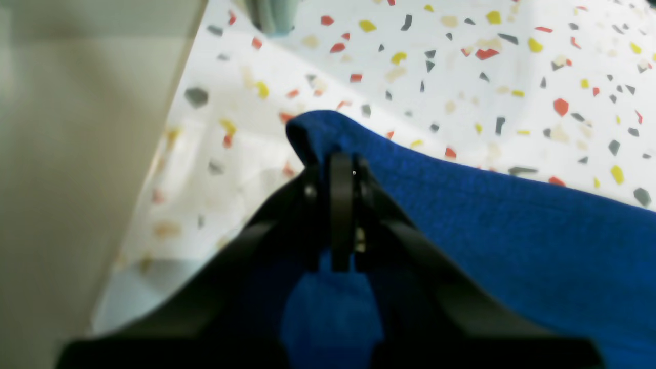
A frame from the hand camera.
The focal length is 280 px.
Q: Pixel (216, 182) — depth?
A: around 6.8 inches
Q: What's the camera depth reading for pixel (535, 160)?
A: around 7.3 inches
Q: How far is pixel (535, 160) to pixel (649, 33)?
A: around 6.0 inches
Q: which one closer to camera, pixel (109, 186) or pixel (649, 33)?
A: pixel (109, 186)
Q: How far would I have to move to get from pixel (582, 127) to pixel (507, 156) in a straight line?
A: around 2.4 inches
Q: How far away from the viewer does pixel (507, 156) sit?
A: around 7.3 inches
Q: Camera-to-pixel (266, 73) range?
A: around 7.6 inches
